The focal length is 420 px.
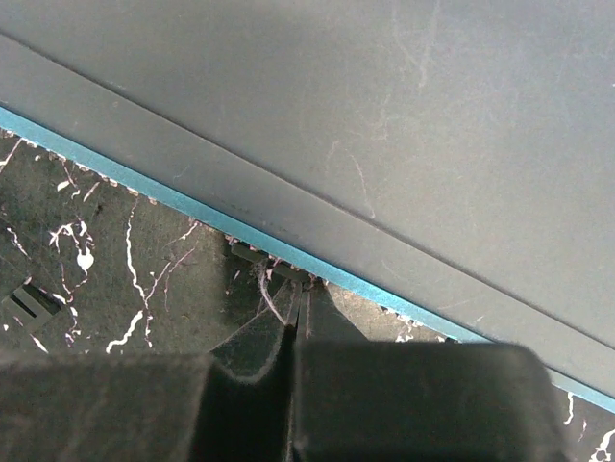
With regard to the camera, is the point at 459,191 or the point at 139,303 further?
the point at 139,303

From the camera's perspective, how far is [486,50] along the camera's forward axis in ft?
0.343

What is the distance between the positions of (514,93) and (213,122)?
0.079 m

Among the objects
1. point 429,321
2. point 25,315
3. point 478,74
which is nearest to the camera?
point 478,74

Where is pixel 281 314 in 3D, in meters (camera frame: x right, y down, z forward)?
(-0.006, 0.021, 0.103)

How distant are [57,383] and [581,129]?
0.130 meters

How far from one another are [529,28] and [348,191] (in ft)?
0.204

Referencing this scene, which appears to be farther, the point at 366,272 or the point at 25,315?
the point at 25,315

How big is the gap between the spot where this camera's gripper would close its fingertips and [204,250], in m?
0.041

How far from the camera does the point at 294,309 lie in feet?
0.350

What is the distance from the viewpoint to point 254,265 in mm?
164

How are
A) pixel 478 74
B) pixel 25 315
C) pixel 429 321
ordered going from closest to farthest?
pixel 478 74
pixel 429 321
pixel 25 315

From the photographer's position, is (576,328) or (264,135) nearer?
(264,135)

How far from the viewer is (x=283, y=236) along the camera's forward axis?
0.116m

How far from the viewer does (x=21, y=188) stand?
15.0cm

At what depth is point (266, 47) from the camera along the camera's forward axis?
10.2 centimetres

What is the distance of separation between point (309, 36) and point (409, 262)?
0.066m

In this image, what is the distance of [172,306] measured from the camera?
167 mm

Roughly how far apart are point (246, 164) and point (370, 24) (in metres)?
0.046

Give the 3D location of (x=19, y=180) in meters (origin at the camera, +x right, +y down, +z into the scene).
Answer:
(-0.101, -0.018, 0.150)

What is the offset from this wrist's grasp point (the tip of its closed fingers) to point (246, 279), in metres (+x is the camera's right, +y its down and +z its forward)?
(-0.022, 0.000, 0.016)

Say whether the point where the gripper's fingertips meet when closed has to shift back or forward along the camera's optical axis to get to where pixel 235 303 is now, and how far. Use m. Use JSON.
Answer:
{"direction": "forward", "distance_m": 0.019}

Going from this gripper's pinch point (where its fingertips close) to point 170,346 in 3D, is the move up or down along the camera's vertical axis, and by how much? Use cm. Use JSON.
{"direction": "down", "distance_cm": 2.8}

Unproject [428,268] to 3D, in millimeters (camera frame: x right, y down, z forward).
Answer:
(36, 11, 121)

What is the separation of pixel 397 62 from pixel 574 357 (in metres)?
0.111

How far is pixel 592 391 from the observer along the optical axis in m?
0.139

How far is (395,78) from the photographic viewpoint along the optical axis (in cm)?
10.5
